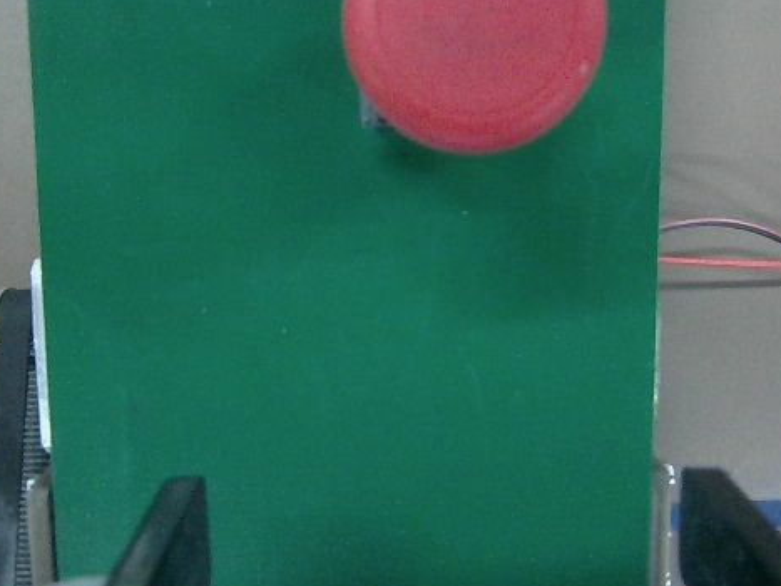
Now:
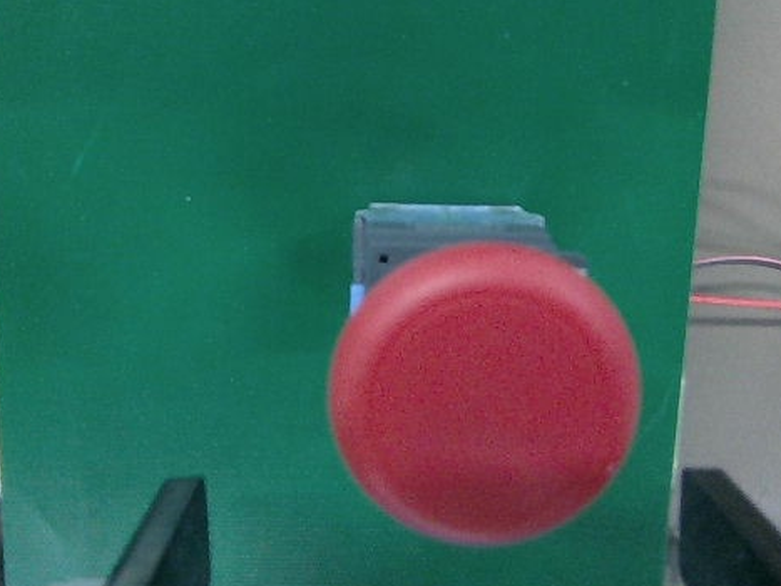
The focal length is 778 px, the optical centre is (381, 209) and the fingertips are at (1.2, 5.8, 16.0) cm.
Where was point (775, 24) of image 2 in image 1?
[727, 11]
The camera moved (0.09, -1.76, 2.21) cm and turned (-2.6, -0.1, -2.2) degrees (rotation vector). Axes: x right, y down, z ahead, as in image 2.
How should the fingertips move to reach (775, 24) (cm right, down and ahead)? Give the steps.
Match in image 1: (727, 11)
Lens distortion: small
With the camera's turn undone = (727, 11) rotated by (2.6, 0.1, 2.2) degrees = (741, -14)
Disparity in y = -14 − 24 = -38 px
Pixels from centre = -14 − 209 = -223 px
Depth = (focal length × move down − pixels from centre × move ahead) / disparity = (778 × (-1.76) − (-223) × 2.21) / (-38) = (-1369.28 − (-492.83)) / (-38) = -876.45 / (-38) = 23.1 cm
Right of the camera = (x − centre x) × depth / focal length = (775 − 381) × 23.1 / 778 = 11.7 cm
Down from the camera = (y − centre y) × depth / focal length = (24 − 209) × 23.1 / 778 = -5.5 cm
Offset = (right, down, depth) − fingertips = (11.7, -5.5, 23.1) − (1.2, 5.8, 16.0) = (10.5, -11.3, 7.1) cm
Would closing now pinch that exact spot? no
